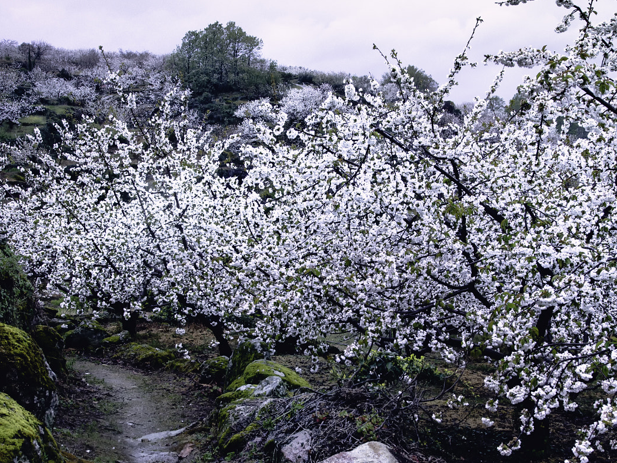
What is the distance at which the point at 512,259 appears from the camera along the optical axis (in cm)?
588

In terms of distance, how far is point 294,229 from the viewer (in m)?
9.29

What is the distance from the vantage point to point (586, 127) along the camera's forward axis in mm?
6308

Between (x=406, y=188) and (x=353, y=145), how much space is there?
4.21 feet

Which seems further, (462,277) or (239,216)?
(239,216)

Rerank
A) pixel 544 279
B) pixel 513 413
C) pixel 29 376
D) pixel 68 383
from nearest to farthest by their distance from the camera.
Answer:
1. pixel 544 279
2. pixel 29 376
3. pixel 513 413
4. pixel 68 383

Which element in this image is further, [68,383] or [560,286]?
[68,383]

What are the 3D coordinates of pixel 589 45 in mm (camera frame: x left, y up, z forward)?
(-2613, 1703, 5036)

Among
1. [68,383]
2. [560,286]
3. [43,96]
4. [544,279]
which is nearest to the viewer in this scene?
[560,286]

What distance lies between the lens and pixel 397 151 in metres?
7.26

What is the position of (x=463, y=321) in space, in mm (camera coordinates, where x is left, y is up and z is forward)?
(-2126, -1251, 6980)

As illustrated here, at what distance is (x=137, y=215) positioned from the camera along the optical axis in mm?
15026

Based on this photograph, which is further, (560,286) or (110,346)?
(110,346)

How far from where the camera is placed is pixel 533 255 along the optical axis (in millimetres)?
4551

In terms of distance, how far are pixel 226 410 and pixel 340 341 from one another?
559cm

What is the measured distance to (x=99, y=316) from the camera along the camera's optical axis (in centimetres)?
1773

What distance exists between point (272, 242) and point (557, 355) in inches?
265

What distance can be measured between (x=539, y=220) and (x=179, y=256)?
951 centimetres

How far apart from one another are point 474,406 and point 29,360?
684cm

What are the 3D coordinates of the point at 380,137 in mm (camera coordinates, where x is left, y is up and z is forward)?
(-1001, 1269, 7341)

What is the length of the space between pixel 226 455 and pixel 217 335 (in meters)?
6.38

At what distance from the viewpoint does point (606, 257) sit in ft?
14.6

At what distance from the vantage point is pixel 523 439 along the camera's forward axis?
709 cm
